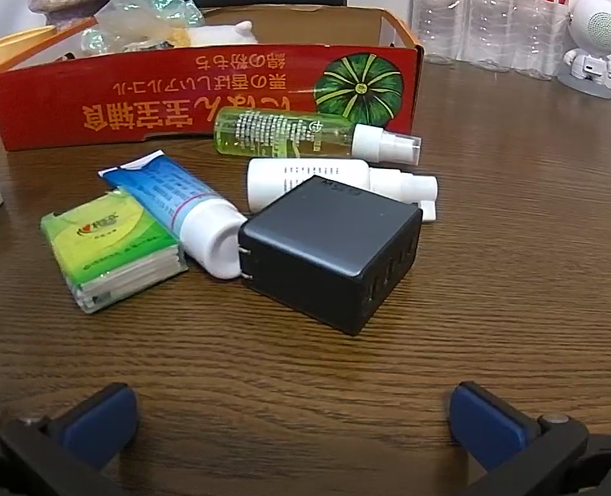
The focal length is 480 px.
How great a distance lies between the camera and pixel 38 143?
0.33 m

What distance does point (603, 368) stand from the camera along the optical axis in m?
0.16

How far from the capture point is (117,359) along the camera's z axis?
16.7cm

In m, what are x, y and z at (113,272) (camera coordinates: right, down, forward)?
(-0.077, 0.009, 0.183)

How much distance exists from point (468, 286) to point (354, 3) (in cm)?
50.3

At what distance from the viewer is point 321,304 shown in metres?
0.18

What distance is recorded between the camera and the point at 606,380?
0.520 ft

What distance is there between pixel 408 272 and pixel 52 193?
219 millimetres

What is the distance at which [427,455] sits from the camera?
137mm

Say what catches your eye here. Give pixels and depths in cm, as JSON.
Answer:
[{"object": "tube", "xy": [179, 204], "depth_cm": 21.0}, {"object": "red box", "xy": [205, 100], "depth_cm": 31.2}, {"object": "charger", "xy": [334, 249], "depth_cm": 17.2}, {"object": "desk", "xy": [554, 275], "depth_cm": 21.2}]

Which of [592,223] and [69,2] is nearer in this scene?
[592,223]

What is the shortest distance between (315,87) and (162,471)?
0.817ft

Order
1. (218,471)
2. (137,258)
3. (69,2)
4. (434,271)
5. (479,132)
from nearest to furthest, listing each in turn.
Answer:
1. (218,471)
2. (137,258)
3. (434,271)
4. (479,132)
5. (69,2)

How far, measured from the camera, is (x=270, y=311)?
7.49 inches

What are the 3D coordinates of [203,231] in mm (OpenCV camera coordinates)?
(-42, -7, 197)

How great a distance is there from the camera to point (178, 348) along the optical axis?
17.3 cm

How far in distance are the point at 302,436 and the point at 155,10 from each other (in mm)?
399

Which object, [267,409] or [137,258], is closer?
[267,409]
